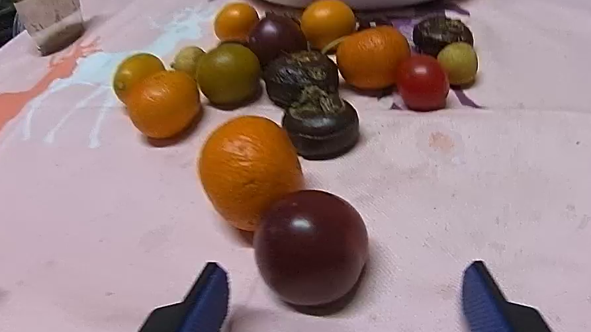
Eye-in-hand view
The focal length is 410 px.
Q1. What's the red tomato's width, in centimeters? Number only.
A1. 2.8

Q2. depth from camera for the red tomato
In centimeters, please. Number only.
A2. 20.7

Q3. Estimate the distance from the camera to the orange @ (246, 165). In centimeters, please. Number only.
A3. 14.1

